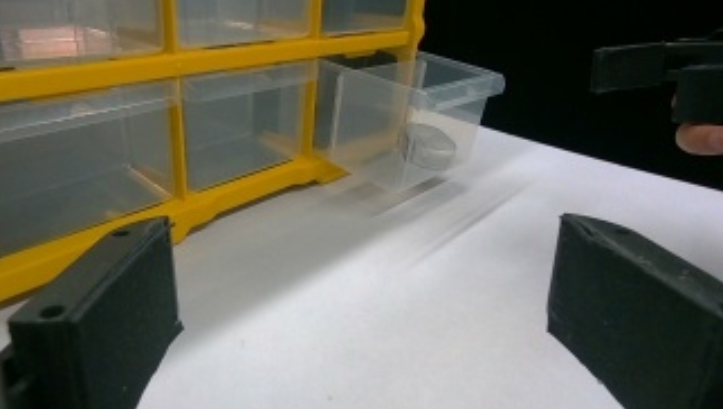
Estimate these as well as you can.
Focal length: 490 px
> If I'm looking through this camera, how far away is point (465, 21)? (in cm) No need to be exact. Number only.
88
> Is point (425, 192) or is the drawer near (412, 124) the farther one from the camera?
point (425, 192)
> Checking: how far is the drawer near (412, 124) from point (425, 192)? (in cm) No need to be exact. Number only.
11
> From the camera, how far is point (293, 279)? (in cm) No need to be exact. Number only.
30
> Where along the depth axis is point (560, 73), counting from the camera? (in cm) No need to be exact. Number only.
81
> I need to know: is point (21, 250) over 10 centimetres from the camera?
yes
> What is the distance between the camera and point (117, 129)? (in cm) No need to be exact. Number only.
27
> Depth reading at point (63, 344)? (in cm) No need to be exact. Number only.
5
